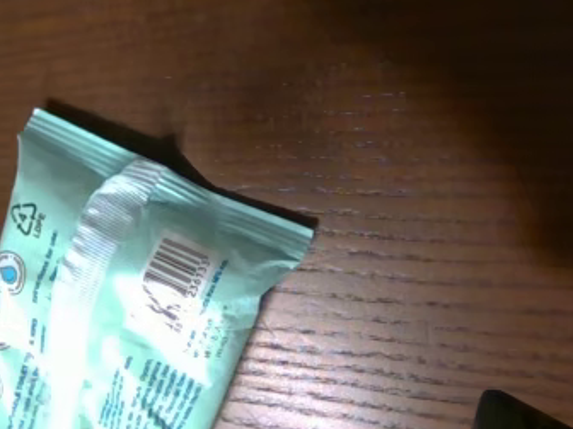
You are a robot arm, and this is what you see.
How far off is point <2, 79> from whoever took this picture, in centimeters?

15.6 cm

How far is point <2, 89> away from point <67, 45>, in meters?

0.027 m

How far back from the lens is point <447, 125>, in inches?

5.2 in

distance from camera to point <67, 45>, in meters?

0.149 m

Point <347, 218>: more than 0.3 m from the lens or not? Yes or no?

no

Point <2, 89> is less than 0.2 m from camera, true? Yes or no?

yes

